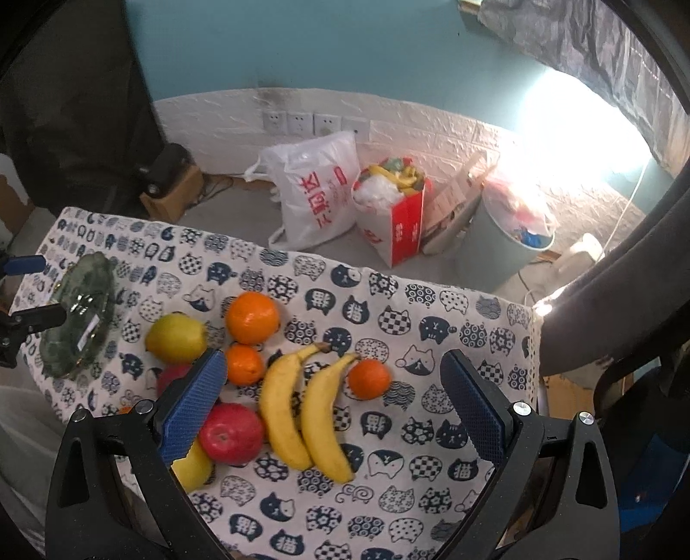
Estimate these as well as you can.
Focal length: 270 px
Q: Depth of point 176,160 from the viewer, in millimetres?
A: 828
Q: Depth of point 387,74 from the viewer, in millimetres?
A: 510
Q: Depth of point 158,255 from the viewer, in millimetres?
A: 361
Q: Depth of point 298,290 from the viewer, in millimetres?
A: 340
